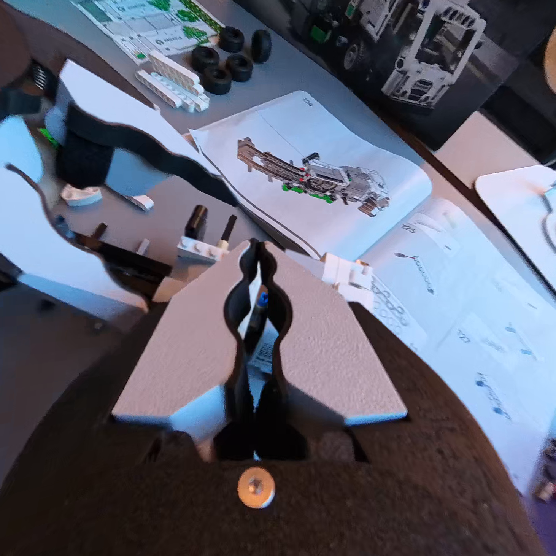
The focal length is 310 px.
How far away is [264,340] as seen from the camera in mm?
150

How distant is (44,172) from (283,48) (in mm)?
364

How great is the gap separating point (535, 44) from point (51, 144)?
39.3cm

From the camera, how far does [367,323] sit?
0.293ft

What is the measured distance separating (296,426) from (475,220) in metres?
0.352

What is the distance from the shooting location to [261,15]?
0.406 metres

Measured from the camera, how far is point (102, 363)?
7.3 cm

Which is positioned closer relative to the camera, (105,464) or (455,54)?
(105,464)

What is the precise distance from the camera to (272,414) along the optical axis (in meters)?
0.188

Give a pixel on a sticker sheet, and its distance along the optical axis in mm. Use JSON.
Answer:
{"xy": [149, 18], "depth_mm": 347}

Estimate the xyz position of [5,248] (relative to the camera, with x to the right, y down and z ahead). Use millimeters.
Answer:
(-95, -10, 101)

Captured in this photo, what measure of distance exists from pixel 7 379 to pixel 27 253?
0.106 metres

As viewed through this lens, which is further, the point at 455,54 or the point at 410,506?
the point at 455,54

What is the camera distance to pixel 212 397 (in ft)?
0.221

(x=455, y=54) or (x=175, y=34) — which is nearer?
(x=455, y=54)

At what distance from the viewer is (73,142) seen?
14.8 centimetres

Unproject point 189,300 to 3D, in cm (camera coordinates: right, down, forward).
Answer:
(-2.8, 0.8, 9.5)

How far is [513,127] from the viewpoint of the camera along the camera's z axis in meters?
1.099
